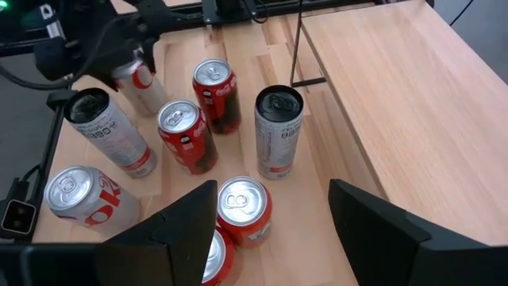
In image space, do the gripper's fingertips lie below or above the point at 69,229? above
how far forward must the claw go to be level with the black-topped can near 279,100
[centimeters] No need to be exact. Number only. 20
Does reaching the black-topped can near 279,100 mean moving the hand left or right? right
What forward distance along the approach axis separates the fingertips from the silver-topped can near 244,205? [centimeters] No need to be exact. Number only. 14
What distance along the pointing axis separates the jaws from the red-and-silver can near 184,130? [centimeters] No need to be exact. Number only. 21
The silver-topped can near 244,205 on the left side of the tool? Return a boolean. true
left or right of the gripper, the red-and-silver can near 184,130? left
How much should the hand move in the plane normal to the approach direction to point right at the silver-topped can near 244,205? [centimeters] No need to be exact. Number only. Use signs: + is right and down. [-2, 10]
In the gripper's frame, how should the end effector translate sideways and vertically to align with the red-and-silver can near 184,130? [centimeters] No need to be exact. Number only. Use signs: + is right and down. [-10, 4]
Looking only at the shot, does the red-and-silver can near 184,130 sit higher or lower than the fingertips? higher
